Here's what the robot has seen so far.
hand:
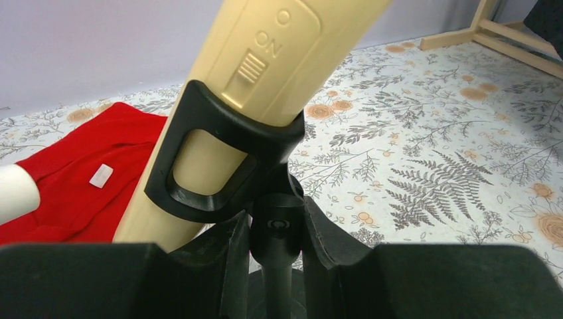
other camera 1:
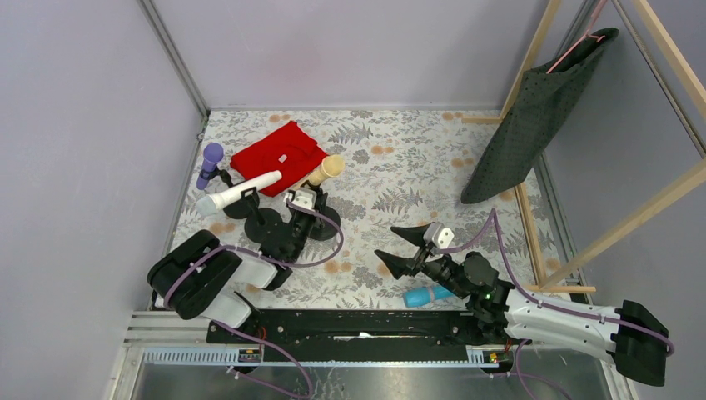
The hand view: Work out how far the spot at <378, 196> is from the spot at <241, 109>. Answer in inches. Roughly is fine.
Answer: about 11 inches
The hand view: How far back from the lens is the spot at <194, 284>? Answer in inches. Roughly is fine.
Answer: about 2 inches
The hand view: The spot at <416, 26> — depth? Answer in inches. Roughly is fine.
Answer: about 26 inches
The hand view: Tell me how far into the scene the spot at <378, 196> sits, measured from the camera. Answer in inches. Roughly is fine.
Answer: about 13 inches
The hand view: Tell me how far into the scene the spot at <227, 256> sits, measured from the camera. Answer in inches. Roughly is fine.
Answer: about 3 inches
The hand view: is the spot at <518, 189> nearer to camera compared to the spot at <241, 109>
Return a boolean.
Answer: false
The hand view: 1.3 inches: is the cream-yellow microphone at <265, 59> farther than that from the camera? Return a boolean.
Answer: true
